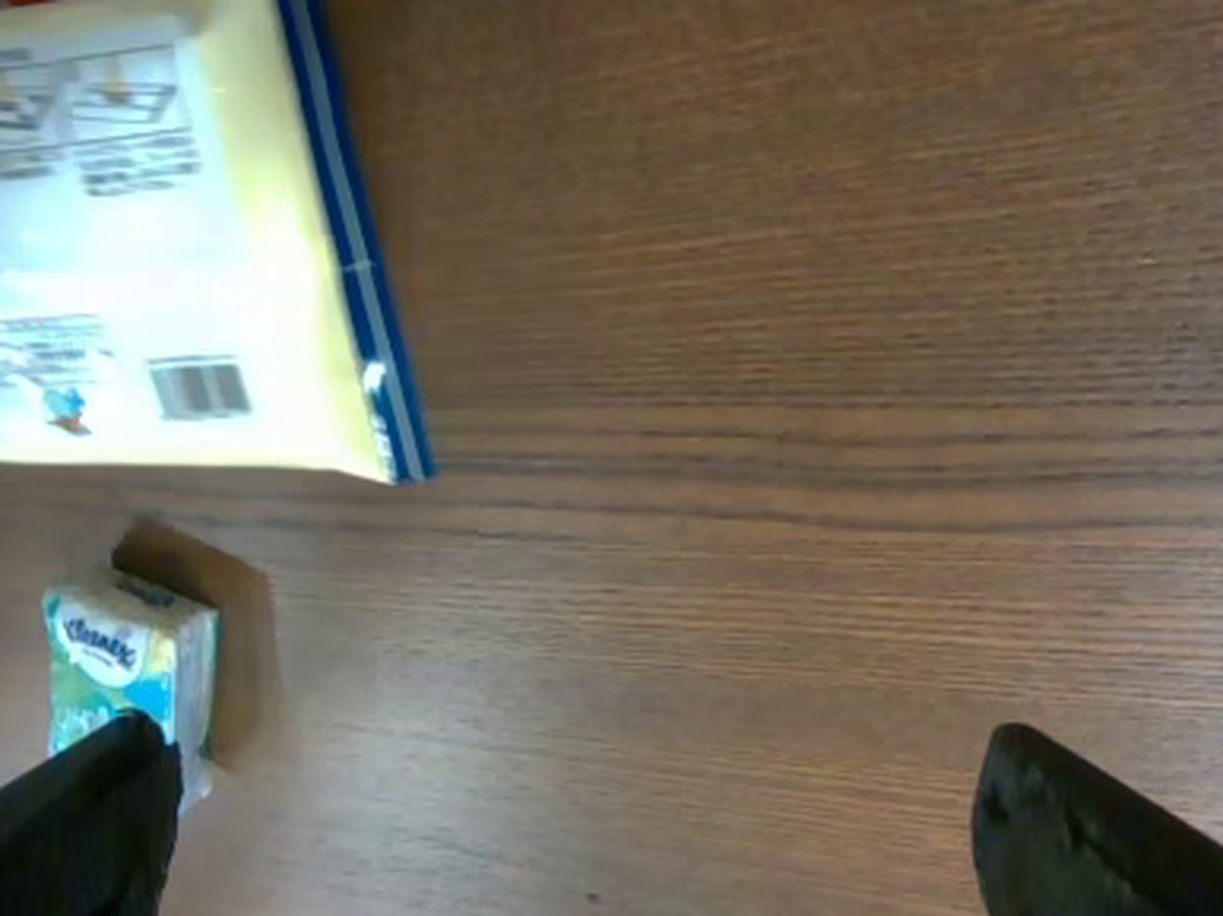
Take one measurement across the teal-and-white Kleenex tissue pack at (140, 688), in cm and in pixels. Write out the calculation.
Real span ≈ 5.2 cm
Edge pixels: (51, 684), (212, 692)
Span in the image = √((212 − 51)² + (692 − 684)²) = 161 px
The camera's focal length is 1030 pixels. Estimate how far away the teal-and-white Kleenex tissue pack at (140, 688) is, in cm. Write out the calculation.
Distance = focal length × real span ÷ span in the image = 1030 × 5.2 ÷ 161 = 33.3 cm
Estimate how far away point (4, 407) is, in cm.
29.2
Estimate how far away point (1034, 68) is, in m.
0.191
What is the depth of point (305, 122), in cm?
24.9
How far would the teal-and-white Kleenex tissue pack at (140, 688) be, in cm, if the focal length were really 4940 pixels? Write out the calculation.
Distance = focal length × real span ÷ span in the image = 4940 × 5.2 ÷ 161 = 159.6 cm
